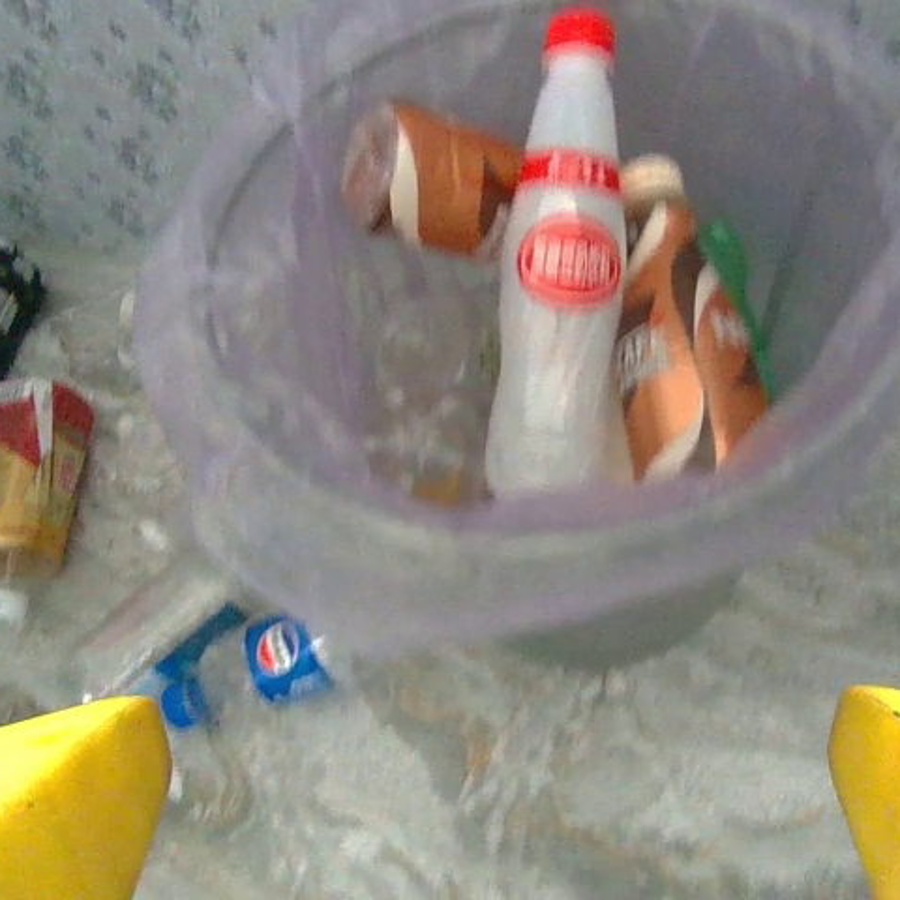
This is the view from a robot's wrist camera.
(1) Looking at the picture, are the fingertips to the right or to the left of the red cap at pixel [587, 27]?
Solution: left
(2) left or right: which way does the bin at pixel [799, 139] go to reach the red cap at pixel [587, 27]?
Solution: left
